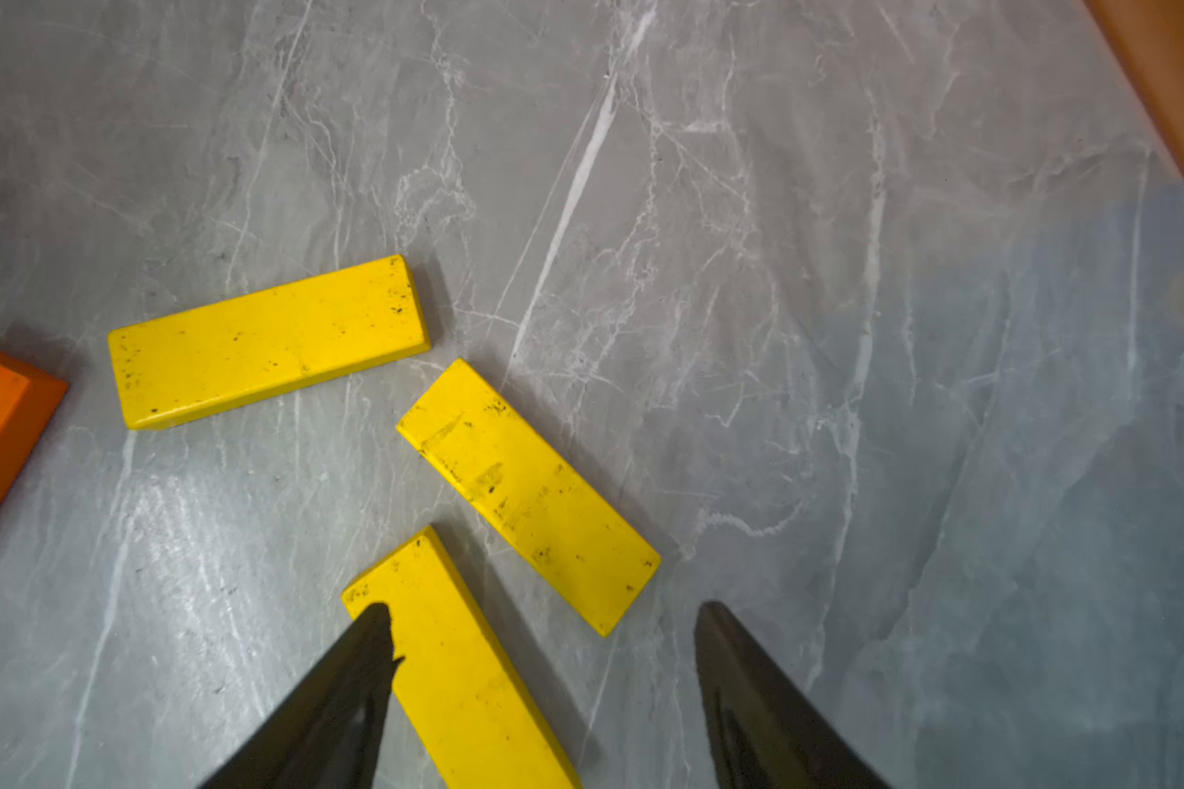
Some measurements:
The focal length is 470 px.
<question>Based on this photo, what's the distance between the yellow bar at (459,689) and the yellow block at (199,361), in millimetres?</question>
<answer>Just about 121 mm.</answer>
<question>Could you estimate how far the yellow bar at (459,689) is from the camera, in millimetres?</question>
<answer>140 mm, roughly.</answer>
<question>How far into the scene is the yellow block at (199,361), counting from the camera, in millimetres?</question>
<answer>Somewhere near 143 mm.</answer>
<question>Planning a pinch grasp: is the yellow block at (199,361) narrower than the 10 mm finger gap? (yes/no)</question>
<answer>No</answer>
